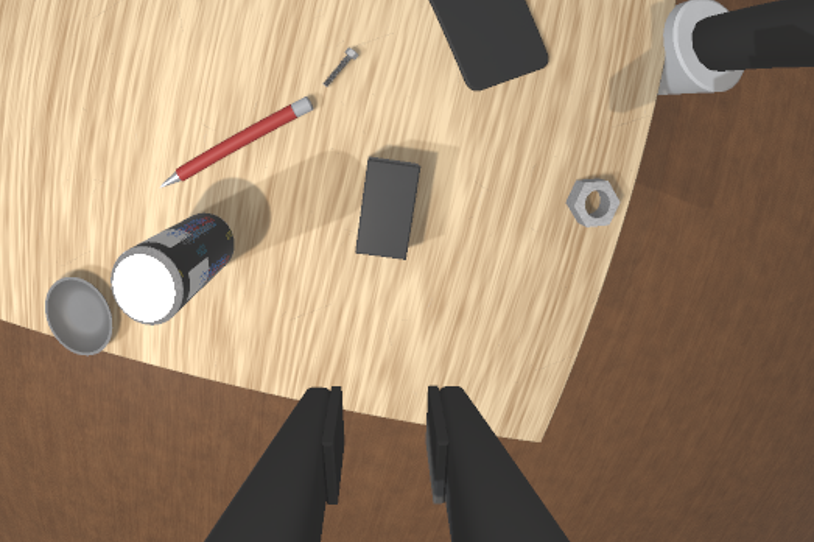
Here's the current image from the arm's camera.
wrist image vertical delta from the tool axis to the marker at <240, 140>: Up by 5.7 centimeters
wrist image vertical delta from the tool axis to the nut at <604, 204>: Up by 0.6 centimeters
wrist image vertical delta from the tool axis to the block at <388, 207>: Up by 0.4 centimeters
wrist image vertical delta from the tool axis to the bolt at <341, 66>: Up by 11.5 centimeters
